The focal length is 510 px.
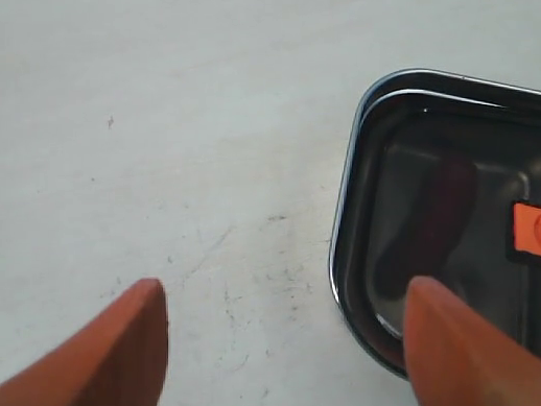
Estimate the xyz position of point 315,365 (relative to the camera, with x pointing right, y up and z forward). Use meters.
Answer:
(0.024, -0.085, 0.272)

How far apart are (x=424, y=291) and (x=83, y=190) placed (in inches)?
9.41

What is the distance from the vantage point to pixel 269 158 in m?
0.314

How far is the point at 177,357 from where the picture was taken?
0.270m

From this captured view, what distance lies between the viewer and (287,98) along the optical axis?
330 mm

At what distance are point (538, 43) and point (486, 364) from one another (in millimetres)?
350

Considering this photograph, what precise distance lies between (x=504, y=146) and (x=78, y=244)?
0.804ft

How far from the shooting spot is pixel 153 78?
33.0cm

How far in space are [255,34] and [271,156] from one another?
0.093 meters

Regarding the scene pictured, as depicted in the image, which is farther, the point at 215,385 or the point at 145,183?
the point at 145,183

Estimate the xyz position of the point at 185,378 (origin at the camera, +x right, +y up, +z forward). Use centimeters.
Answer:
(-4.3, -8.8, 26.6)

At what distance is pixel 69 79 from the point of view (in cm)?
32.6

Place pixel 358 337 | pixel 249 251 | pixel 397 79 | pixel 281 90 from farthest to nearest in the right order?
pixel 281 90
pixel 249 251
pixel 397 79
pixel 358 337

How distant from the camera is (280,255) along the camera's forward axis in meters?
0.292

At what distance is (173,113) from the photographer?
12.65 inches

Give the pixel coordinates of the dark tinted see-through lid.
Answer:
(449,216)

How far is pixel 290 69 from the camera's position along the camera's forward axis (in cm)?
33.8

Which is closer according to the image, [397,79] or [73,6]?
[397,79]
